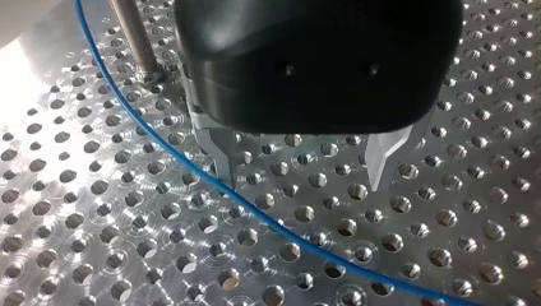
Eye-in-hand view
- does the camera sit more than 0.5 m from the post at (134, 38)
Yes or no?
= no
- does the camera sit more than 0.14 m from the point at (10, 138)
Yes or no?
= yes
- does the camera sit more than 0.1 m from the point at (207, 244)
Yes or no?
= yes
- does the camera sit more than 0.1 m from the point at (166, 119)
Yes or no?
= yes
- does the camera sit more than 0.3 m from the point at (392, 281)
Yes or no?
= no
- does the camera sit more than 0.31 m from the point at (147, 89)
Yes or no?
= no
